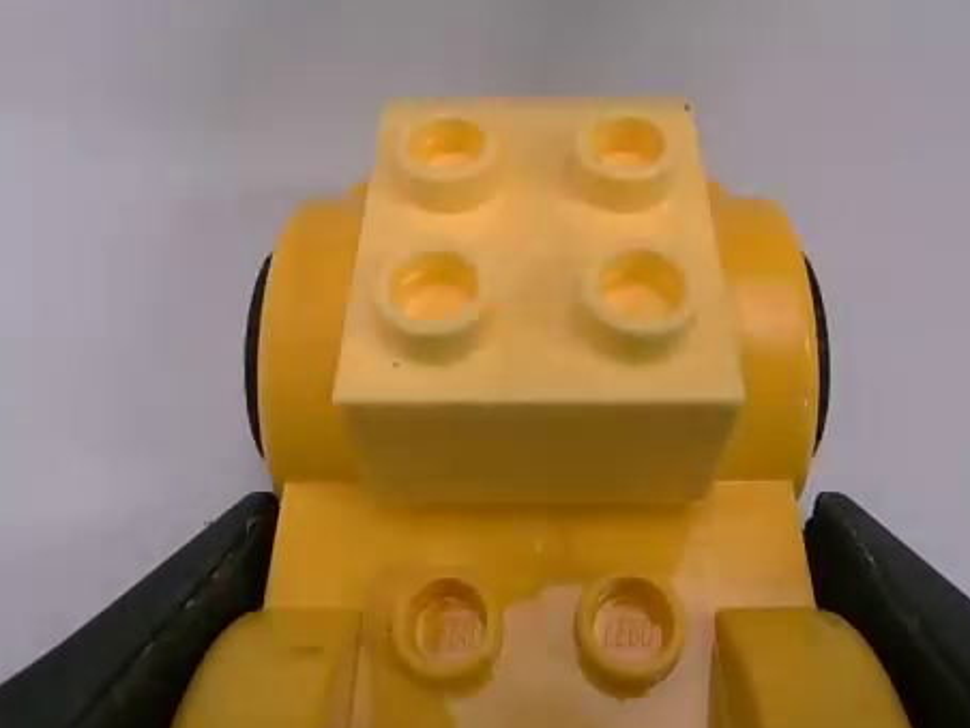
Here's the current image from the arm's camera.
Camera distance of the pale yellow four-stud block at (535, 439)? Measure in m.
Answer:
0.069 m
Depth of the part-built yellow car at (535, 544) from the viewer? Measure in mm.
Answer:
79 mm
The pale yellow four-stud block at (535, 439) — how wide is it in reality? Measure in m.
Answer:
0.032 m
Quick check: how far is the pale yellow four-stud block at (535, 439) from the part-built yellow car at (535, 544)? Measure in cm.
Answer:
1.6 cm
